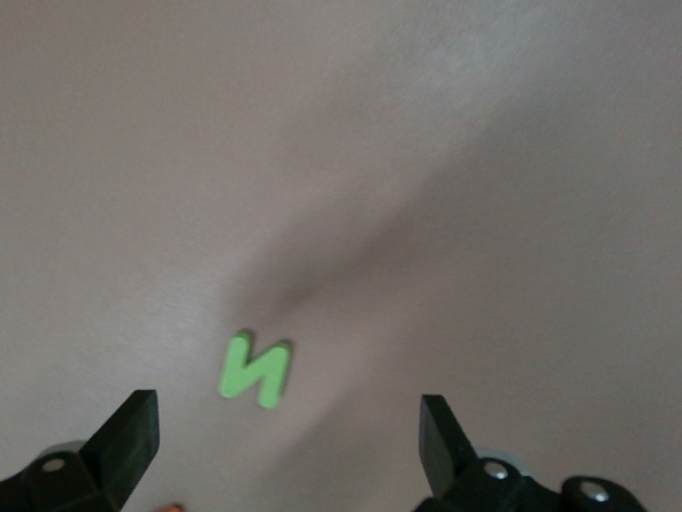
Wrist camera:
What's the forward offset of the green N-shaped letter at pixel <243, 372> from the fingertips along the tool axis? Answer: Around 5.8 cm forward.
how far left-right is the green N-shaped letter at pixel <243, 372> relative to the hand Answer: Close to 2.7 cm left.
